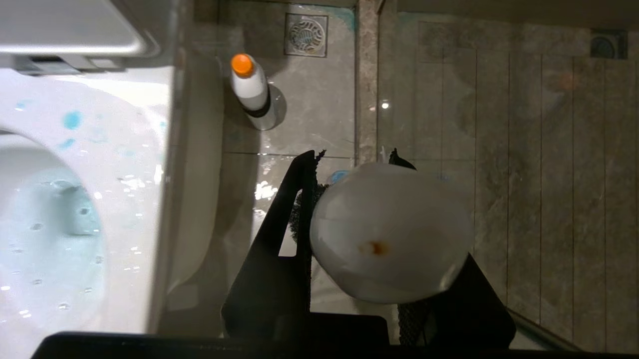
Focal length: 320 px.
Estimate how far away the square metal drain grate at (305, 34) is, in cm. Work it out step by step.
True size ≈ 9.8 cm
Endpoints: (285, 34), (327, 36)
Size in the image = √((327 − 285)² + (36 − 34)²) = 42 px
Distance from the camera = focal length × true size ÷ size in the image = 320 × 9.8 ÷ 42 = 74.7 cm
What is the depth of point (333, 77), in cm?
75.9
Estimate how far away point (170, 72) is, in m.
0.328
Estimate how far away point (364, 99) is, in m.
0.713
